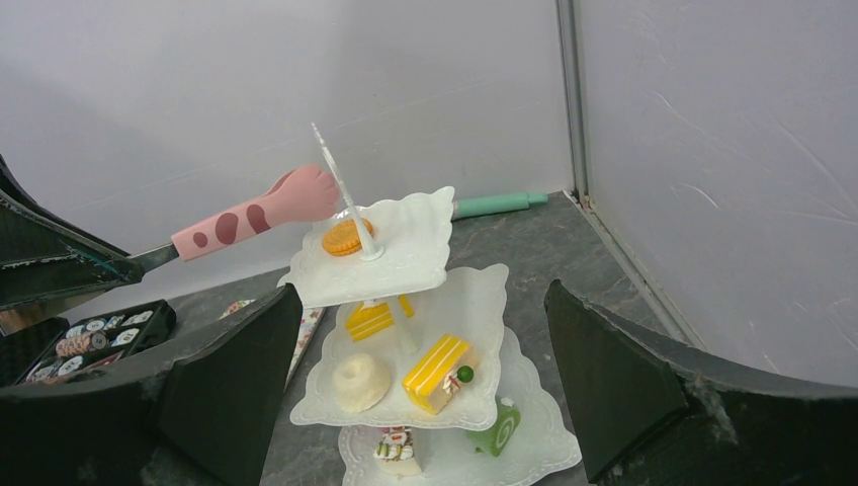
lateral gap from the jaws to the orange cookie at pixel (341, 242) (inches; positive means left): 2.9
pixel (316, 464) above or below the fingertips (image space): below
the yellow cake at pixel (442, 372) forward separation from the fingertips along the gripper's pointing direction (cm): 7.0
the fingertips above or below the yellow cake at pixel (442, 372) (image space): above
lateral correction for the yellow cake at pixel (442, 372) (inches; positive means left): -0.6
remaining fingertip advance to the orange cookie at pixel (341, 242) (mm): 167
